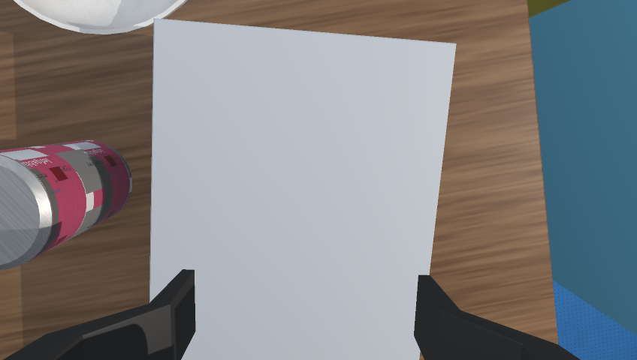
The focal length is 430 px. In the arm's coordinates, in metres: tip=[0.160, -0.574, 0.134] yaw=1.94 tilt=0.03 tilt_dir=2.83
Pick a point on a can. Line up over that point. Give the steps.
Can: pixel (57, 195)
Where the gripper would land: (304, 218)
Error right in the picture ≈ -0.142 m
Error up in the picture ≈ 0.016 m
Picture right, in the arm's axes = (cos(yaw), sin(yaw)) = (cos(1.94), sin(1.94)) = (-0.361, 0.933)
Picture up, in the arm's axes = (-sin(yaw), cos(yaw)) = (-0.933, -0.361)
Move = error right * picture right + error up * picture up = -0.142 * (-0.361, 0.933) + 0.016 * (-0.933, -0.361) = (0.036, -0.138) m
Goal = tip + move = (0.160, -0.574) + (0.036, -0.138) = (0.196, -0.712) m
Distance to move = sqrt(0.036^2 + (-0.138)^2) = 0.143 m
Lined up before moving (within 0.02 m)? 0.143 >= 0.02, so no
